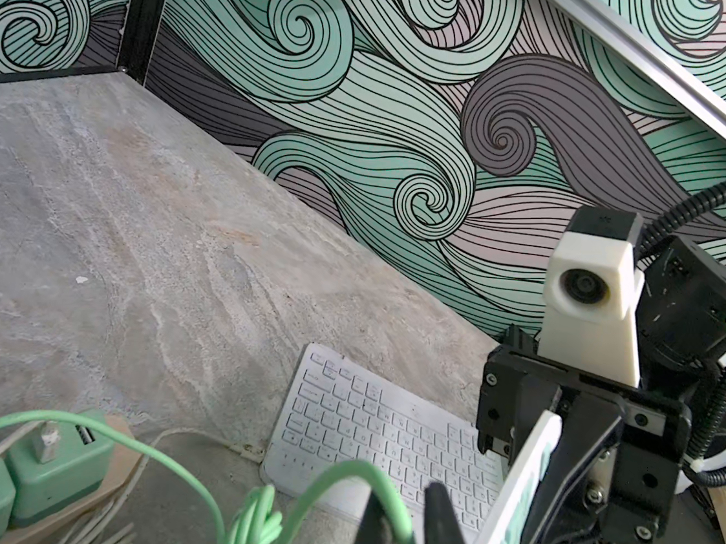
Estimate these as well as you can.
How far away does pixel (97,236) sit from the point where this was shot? 0.448 m
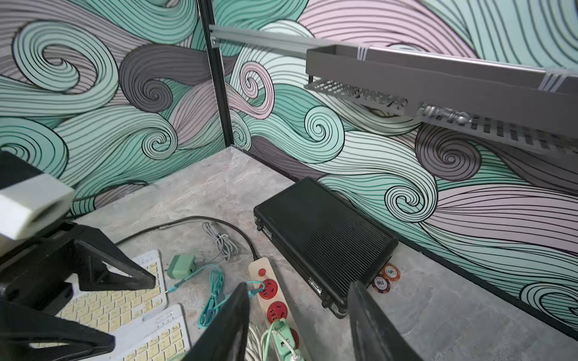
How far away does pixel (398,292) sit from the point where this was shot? 0.442 m
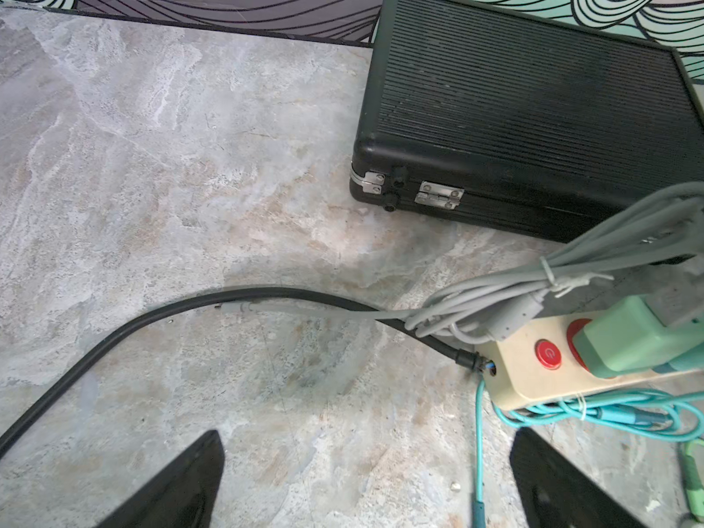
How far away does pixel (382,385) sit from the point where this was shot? 0.201 m
